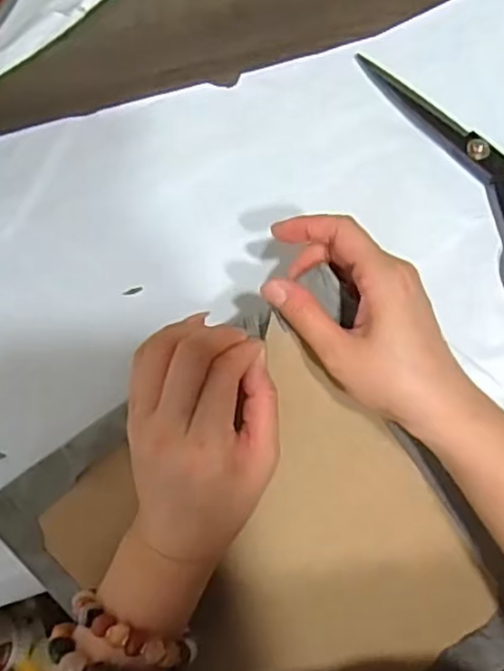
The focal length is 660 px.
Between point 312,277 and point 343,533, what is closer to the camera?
point 312,277

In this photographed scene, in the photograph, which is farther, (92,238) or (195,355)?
(92,238)

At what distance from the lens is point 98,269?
46.5cm

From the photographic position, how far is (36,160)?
49.4 cm

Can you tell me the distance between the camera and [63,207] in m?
0.482

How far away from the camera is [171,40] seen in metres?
0.524

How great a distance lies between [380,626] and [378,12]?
1.496 ft

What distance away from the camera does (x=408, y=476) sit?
1.348ft

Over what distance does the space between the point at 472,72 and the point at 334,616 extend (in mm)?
393

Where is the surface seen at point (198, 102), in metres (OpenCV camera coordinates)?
(-0.039, -0.175, 0.494)

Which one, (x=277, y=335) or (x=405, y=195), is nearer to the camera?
(x=277, y=335)

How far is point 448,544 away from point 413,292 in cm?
18.2

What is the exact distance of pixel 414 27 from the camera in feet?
1.562

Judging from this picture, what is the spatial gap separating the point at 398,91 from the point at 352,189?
84 mm

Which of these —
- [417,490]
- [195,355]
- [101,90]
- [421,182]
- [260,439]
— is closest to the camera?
[195,355]

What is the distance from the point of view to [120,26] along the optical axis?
525 millimetres

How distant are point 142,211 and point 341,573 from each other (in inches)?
11.16

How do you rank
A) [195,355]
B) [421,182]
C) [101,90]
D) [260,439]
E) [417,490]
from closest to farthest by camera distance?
[195,355], [260,439], [417,490], [421,182], [101,90]

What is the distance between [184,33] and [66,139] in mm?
129

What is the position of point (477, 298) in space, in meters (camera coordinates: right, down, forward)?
(0.151, -0.025, 0.430)

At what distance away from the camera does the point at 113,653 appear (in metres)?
0.341

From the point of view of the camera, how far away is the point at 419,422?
1.142 feet

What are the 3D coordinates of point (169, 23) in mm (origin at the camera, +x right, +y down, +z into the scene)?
(-66, -248, 525)
